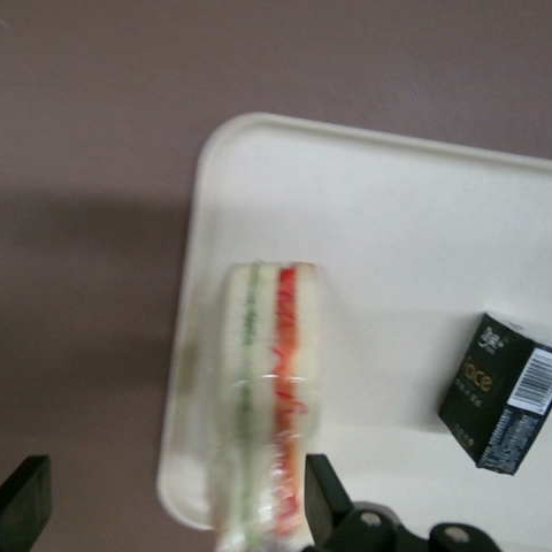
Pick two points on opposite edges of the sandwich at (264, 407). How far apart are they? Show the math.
Real size ~ 4.7 cm
Opposite edges: (215, 405), (318, 410)
Size in the image = sqrt((318 - 215)**2 + (410 - 405)**2) = 103 px
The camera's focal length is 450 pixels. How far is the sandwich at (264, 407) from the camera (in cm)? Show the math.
Depth = focal length * real size / size in the image = 450 * 4.7 / 103 = 20.5 cm
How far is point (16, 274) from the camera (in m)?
0.278
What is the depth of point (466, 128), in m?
0.247
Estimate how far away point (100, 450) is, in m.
0.303
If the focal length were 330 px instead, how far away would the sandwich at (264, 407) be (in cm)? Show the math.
Depth = focal length * real size / size in the image = 330 * 4.7 / 103 = 15.1 cm
